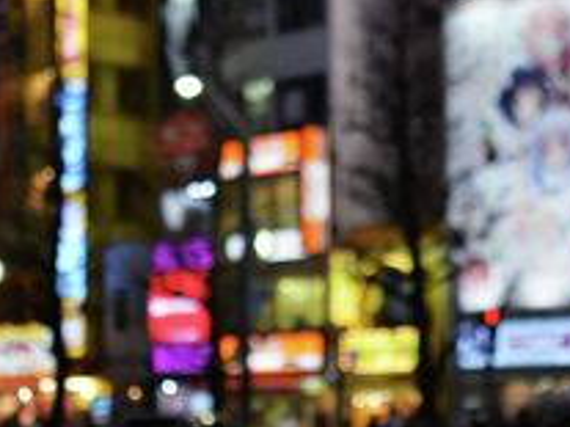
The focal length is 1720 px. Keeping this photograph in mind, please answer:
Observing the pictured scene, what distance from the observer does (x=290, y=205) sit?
53485 mm

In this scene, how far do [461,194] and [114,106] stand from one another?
58.9 feet

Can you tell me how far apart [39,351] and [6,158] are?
293 inches

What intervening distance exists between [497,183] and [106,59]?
19.3 metres

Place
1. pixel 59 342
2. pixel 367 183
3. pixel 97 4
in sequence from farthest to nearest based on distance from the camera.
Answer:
pixel 97 4, pixel 367 183, pixel 59 342

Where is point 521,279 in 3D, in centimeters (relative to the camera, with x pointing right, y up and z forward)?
(661, -185, 4806)

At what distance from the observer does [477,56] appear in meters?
49.7

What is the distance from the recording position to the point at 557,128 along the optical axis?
157ft

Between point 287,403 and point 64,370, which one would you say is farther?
point 287,403

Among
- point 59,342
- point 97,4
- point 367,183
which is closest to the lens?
point 59,342

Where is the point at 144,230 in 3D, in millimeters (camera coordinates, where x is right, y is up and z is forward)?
(-5112, -605, 62539)

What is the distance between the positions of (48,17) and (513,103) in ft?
67.0

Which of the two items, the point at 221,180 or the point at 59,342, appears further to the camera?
the point at 221,180

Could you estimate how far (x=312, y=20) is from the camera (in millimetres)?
53855

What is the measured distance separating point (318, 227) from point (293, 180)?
184cm

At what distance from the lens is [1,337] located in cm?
6310

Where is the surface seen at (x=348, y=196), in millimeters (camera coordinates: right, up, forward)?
(1936, 501, 52697)

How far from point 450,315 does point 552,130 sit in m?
6.52

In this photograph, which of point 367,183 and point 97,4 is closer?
point 367,183

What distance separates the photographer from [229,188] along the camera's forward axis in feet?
180

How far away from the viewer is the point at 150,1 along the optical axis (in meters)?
64.5

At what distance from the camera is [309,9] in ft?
177

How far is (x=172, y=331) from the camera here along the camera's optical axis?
2224 inches
